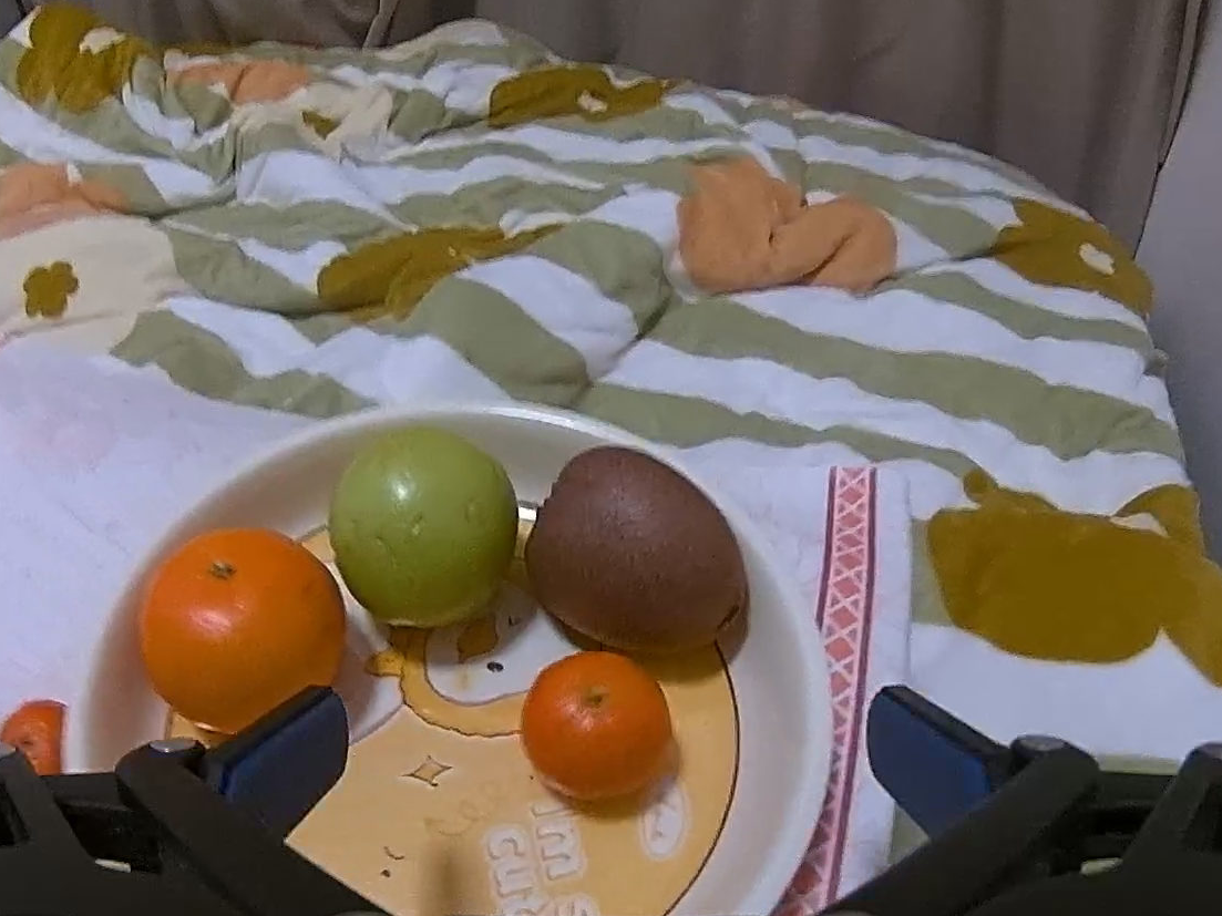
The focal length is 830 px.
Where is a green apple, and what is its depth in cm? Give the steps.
Pixel: (421, 525)
Endpoints: (423, 424), (423, 630)
Span in the image = 630 - 424 = 206 px
Real span ≈ 5.8 cm
Distance = focal length × real span / span in the image = 830 × 5.8 / 206 = 23.4 cm
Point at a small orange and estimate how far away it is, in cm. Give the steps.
Pixel: (596, 724)
Endpoints: (520, 728), (674, 728)
Span in the image = 674 - 520 = 154 px
Real span ≈ 3.8 cm
Distance = focal length × real span / span in the image = 830 × 3.8 / 154 = 20.5 cm
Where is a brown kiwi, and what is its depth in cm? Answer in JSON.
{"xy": [635, 547], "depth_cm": 21.7}
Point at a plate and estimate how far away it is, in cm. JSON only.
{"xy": [796, 661], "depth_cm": 20.9}
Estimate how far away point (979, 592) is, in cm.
39.8
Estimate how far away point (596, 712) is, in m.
0.193
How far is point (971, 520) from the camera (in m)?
0.437
